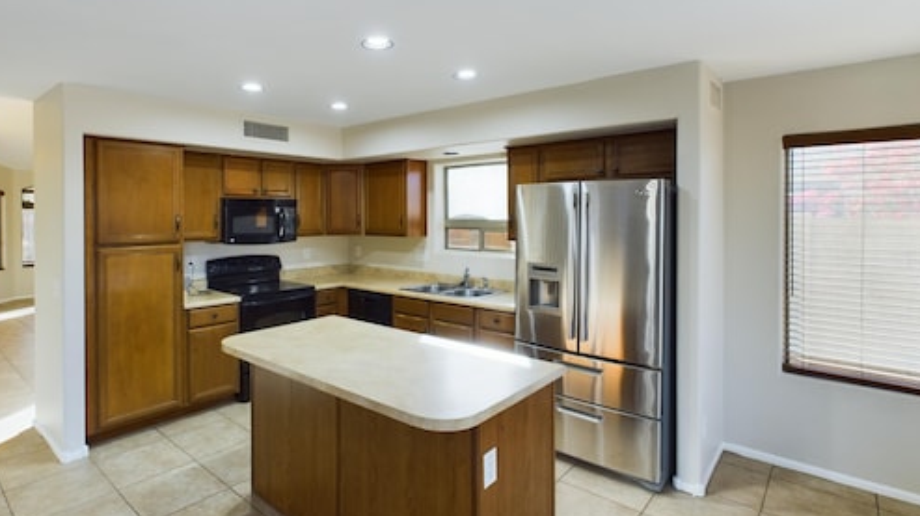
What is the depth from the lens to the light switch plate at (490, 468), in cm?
184.9
